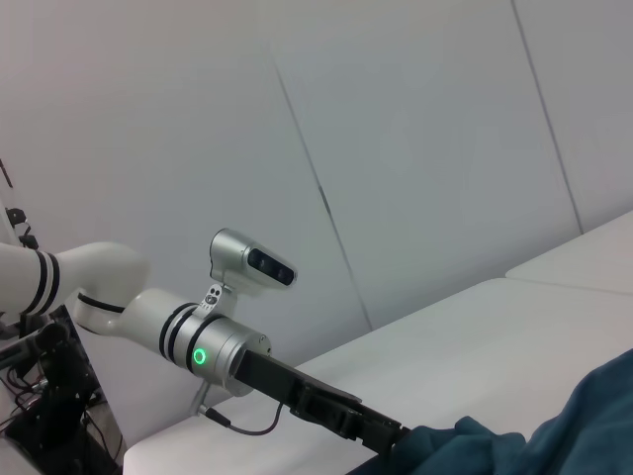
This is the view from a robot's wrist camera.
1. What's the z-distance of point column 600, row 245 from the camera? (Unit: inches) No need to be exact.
Close to 35 in.
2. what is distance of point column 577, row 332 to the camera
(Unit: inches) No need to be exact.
25 in.
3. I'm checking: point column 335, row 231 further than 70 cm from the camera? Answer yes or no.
Yes
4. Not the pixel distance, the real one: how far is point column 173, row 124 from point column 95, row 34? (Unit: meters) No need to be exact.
Best guess: 0.16 m.
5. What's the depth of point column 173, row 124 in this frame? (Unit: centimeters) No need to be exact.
Around 90 cm.
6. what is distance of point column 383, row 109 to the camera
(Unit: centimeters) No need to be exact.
Maybe 95 cm.
